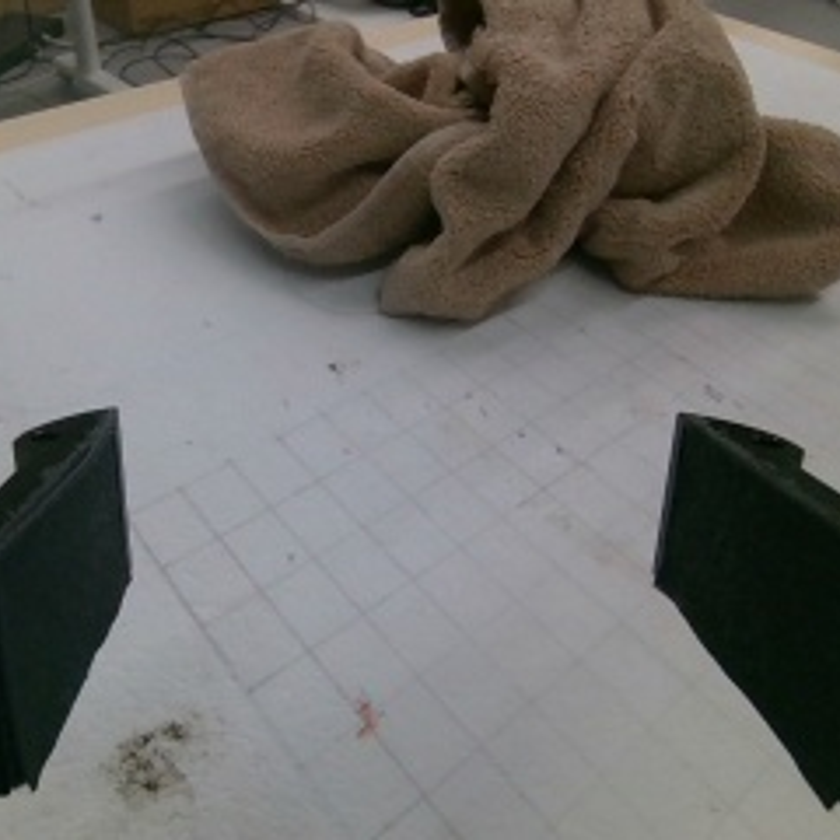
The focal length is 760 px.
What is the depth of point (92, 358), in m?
0.296
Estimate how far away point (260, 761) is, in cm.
19.0
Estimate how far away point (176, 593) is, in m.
0.223
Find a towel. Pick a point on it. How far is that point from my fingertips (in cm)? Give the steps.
Where the fingertips would meet: pixel (383, 470), depth ≈ 11.4 cm
Towel: pixel (568, 134), depth ≈ 28.5 cm
Ahead = object depth - fingertip depth = 28.5 - 11.4 = 17.1 cm
Right of the fingertips ≈ 8.4 cm
Down from the fingertips ≈ -11.5 cm
Straight-line distance = √(ahead² + right² + down²) = √(17.1² + 8.4² + (-11.5)²) = 22.3 cm
